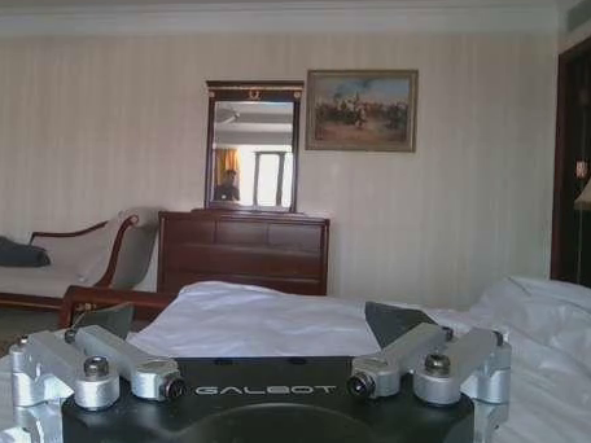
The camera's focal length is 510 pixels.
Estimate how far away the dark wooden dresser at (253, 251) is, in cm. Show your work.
Actual span ≈ 108.4 cm
Edge pixels: (160, 250), (327, 252)
Span in pixels = sqrt((327 - 160)^2 + (252 - 250)^2) = 167 px
Distance from the camera = focal length * actual span / span in pixels = 510 * 108.4 / 167 = 331.0 cm
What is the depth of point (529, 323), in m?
1.39
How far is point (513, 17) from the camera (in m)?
3.46
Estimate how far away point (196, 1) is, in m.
3.73
